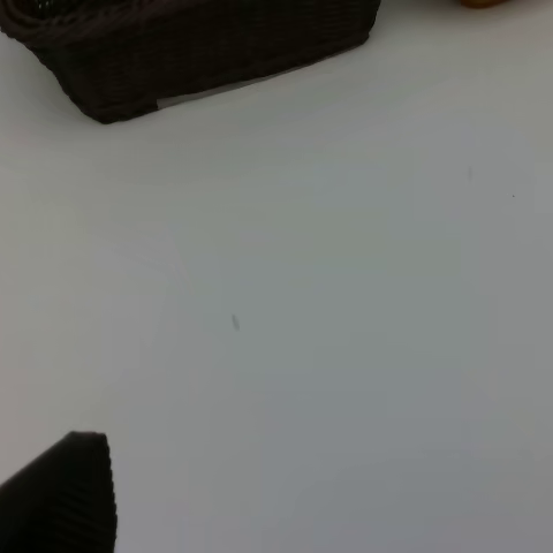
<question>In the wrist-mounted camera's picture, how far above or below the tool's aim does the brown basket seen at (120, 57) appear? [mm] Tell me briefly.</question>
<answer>Nudge it 30 millimeters up.</answer>
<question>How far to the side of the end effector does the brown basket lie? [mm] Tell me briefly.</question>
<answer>Roughly 132 millimeters to the left.</answer>
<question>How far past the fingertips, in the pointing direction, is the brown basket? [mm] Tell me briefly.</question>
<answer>Looks like 381 millimeters.</answer>
